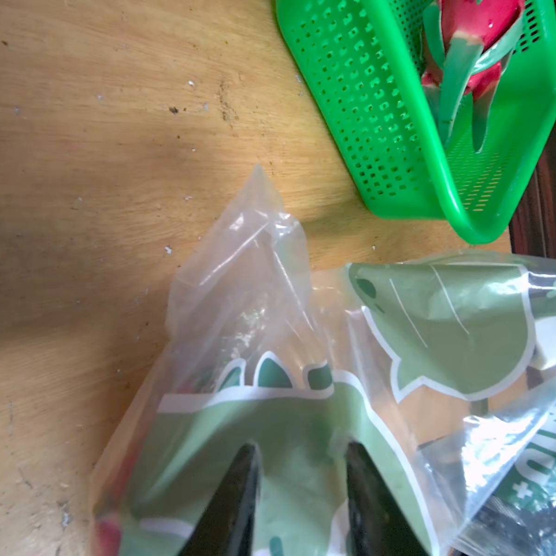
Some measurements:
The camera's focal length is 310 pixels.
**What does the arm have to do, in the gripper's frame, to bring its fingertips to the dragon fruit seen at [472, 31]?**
Right: 0.162 m, up: 0.151 m, forward: 0.290 m

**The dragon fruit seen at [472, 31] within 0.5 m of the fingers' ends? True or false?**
True

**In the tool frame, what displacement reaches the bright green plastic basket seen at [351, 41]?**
Right: 0.034 m, up: 0.125 m, forward: 0.171 m

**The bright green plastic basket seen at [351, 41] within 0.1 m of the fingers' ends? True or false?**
False

